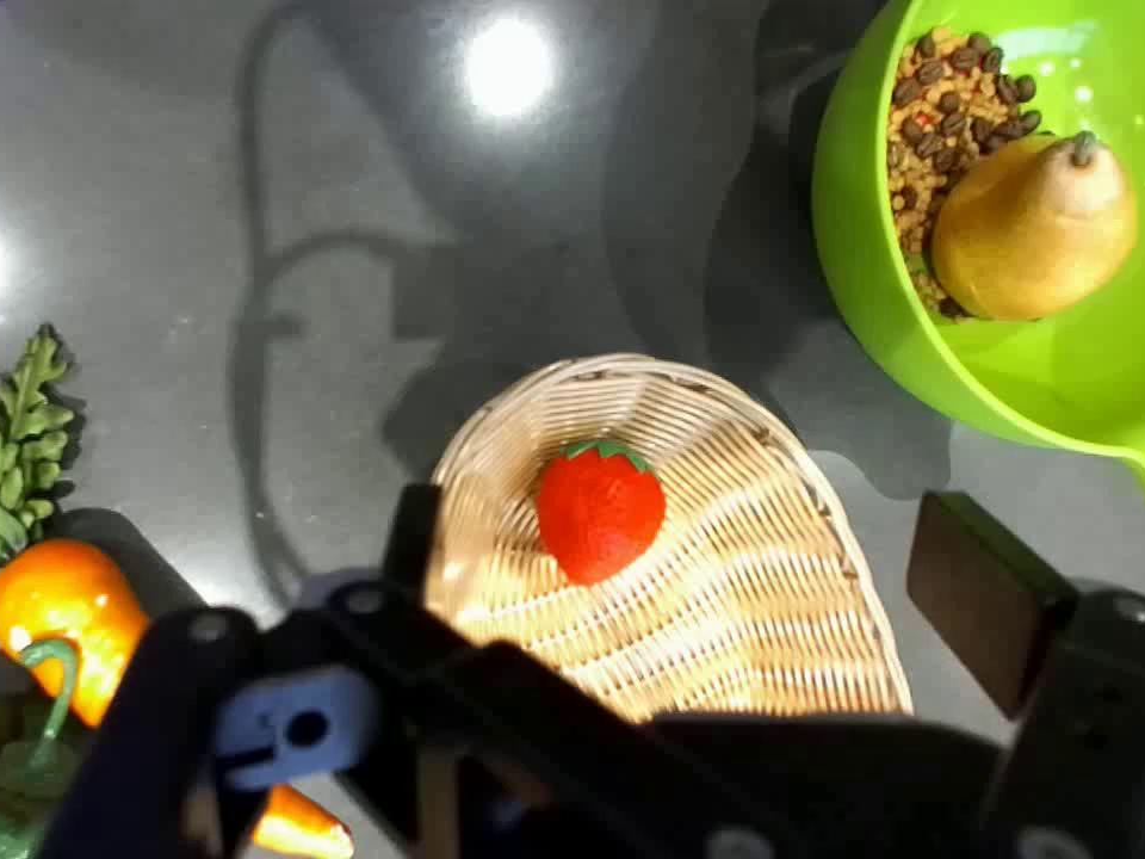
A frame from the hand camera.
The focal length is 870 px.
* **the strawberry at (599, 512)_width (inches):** 1.8
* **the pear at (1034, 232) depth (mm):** 300
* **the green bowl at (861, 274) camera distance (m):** 0.286
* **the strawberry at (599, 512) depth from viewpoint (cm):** 29.3
